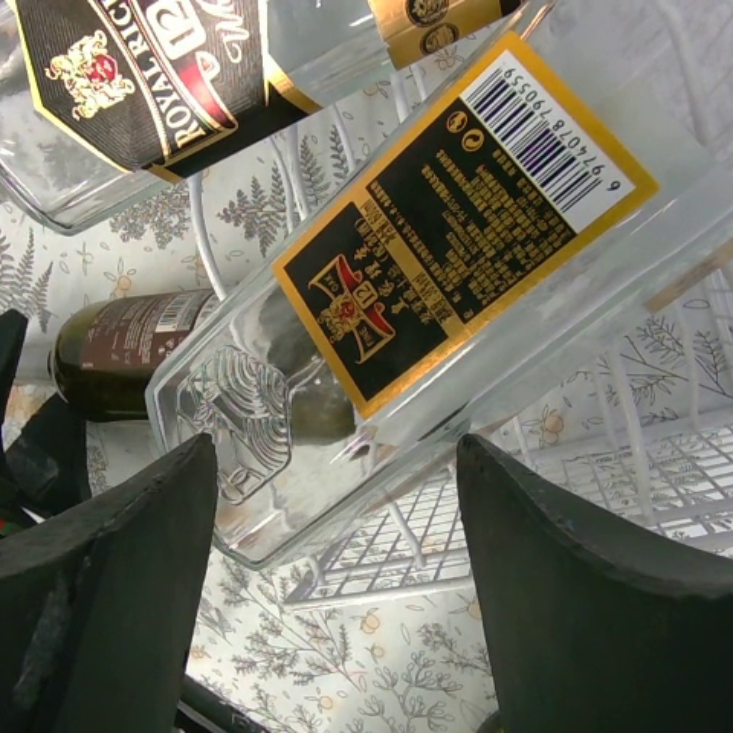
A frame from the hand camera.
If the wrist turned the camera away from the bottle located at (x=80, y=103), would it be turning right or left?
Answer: right
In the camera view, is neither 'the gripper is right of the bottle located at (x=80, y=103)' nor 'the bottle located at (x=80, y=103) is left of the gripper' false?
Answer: yes
